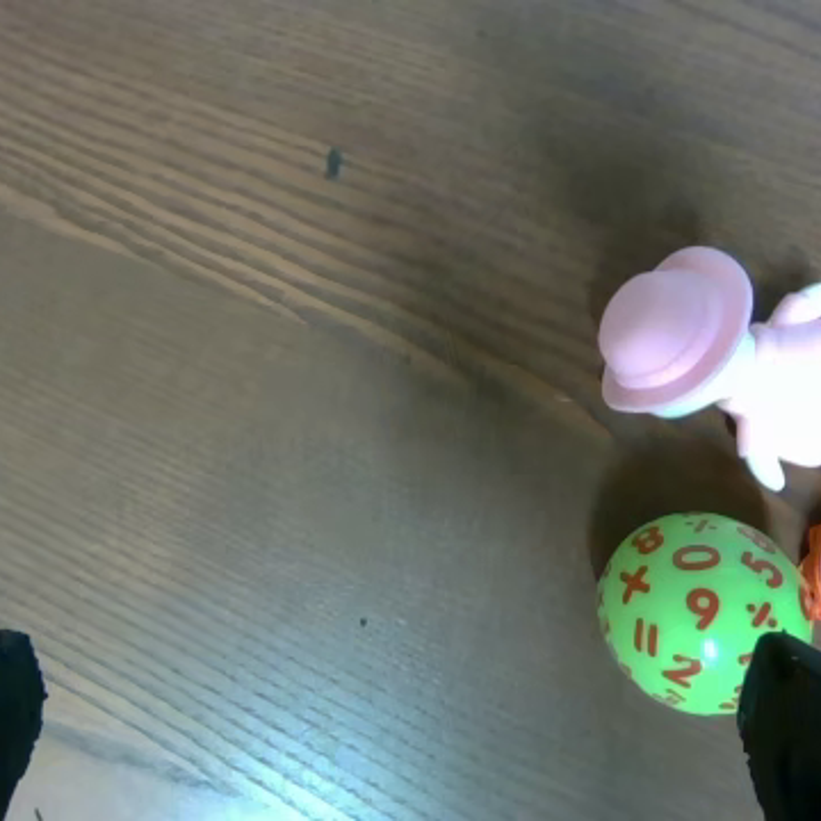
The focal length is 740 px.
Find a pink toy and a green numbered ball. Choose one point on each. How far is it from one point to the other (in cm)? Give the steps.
Pink toy: pixel (806, 379), depth ≈ 25.7 cm
Green numbered ball: pixel (698, 582), depth ≈ 22.6 cm
Difference across the image ≈ 8.2 cm
Depth difference = 25.7 - 22.6 = 3.1 cm
Total distance = √(difference across the image² + depth difference²) = √(8.2² + 3.1²) = 8.8 cm
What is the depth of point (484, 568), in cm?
29.2
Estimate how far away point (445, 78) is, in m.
0.335
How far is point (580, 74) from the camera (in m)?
0.330
